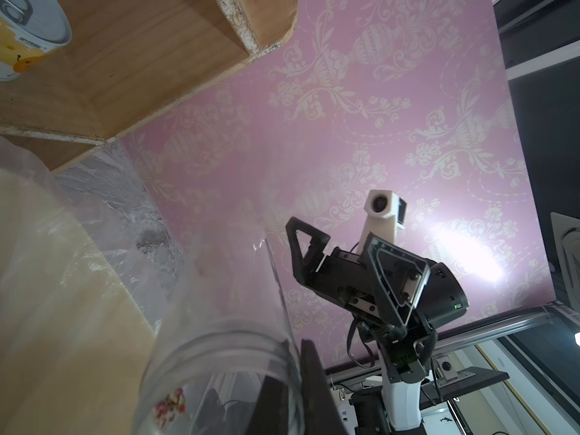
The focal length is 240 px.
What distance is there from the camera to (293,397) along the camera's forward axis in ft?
0.234

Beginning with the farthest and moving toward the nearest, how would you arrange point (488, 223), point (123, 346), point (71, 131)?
point (488, 223)
point (71, 131)
point (123, 346)

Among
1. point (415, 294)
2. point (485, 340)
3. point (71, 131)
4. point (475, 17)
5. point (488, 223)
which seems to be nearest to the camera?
point (415, 294)

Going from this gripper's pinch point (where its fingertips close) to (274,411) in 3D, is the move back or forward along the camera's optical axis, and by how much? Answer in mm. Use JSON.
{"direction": "back", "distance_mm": 34}

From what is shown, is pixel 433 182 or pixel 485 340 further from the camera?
pixel 485 340

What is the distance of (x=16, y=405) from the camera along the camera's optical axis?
200 mm

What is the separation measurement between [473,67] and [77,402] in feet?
2.837

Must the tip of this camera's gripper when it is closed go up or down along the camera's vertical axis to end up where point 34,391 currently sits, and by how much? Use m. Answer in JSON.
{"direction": "down", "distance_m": 0.077}

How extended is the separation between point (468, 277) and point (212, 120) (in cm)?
84.8

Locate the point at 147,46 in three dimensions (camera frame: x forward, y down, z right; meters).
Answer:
(0.274, -0.179, -0.159)

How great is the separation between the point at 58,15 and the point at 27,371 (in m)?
0.280

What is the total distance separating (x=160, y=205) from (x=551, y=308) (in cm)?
116.4

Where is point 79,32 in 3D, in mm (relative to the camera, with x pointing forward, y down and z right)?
(282, -199, -241)

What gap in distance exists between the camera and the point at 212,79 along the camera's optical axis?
0.271 m

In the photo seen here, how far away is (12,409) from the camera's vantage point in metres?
0.201

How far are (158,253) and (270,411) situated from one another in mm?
640

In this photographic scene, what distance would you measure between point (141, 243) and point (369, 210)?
1.726 feet

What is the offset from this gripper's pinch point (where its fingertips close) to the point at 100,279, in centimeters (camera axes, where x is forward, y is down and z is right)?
(8.8, -0.6, -14.2)

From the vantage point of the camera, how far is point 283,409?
0.207ft

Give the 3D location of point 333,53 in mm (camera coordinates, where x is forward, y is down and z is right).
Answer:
(598, -381, 109)

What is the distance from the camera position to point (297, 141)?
66.0 centimetres

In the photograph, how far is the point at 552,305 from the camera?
68.0 centimetres

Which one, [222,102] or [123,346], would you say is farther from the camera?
[222,102]

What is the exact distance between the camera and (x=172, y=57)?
272mm

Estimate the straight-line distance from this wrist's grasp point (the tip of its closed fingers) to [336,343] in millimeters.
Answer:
808

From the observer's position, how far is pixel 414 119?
620 millimetres

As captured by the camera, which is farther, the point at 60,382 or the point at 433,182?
the point at 433,182
